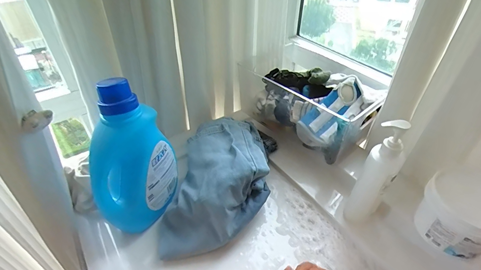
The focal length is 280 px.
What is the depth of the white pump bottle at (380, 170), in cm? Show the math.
Endpoints: (403, 119), (358, 222)
Real size ≈ 20.4 cm
Apparent size = √((403 − 358)² + (222 − 119)²) = 112 px
Distance from the camera = focal length × real size ÷ apparent size = 280 × 20.4 ÷ 112 = 51.0 cm
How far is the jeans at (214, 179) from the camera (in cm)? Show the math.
Endpoints: (227, 117), (179, 259)
Real size ≈ 33.6 cm
Apparent size = √((227 − 179)² + (259 − 117)²) = 150 px
Distance from the camera = focal length × real size ÷ apparent size = 280 × 33.6 ÷ 150 = 62.7 cm
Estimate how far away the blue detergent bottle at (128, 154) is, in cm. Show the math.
Endpoints: (126, 79), (126, 233)
Real size ≈ 28.7 cm
Apparent size = 233 − 79 = 154 px
Distance from the camera = focal length × real size ÷ apparent size = 280 × 28.7 ÷ 154 = 52.2 cm
